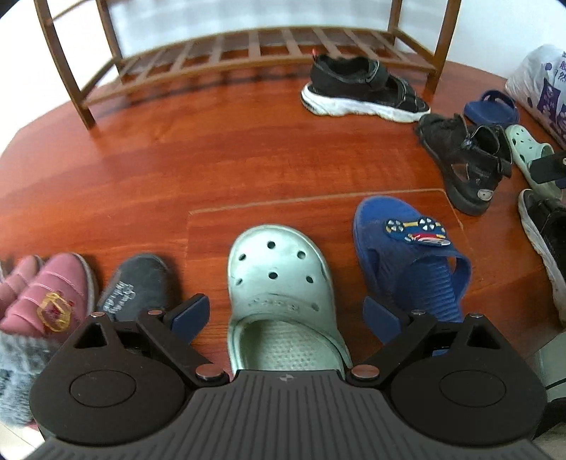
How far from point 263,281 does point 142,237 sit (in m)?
0.158

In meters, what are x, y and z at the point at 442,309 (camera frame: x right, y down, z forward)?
(0.129, 0.064, 0.189)

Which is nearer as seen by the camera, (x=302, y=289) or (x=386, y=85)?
(x=302, y=289)

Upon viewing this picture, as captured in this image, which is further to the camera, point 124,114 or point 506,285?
point 124,114

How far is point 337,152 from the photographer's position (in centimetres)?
31.2

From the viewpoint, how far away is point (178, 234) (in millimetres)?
254

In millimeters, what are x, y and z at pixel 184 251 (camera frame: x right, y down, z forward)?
(-101, 18, 243)

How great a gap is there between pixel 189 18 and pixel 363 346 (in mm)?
686

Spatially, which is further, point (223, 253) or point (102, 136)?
point (102, 136)

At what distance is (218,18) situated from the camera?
438mm

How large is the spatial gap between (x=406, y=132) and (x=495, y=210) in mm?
169

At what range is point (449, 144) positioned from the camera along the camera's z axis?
0.246 m

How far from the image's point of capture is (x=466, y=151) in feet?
0.722

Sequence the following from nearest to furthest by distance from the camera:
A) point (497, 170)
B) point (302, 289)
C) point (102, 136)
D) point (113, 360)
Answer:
1. point (113, 360)
2. point (302, 289)
3. point (497, 170)
4. point (102, 136)

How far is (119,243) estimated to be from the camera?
0.248m

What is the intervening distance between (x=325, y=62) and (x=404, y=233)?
269mm

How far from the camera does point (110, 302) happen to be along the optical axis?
181mm

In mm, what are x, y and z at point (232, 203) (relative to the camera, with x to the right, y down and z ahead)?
(-58, -31, 272)

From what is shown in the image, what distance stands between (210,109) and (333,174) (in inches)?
8.98

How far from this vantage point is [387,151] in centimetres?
31.4

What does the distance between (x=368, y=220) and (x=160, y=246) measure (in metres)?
0.205

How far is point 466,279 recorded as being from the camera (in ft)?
0.599

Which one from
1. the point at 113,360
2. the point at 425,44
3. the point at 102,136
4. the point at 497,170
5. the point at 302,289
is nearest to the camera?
the point at 113,360
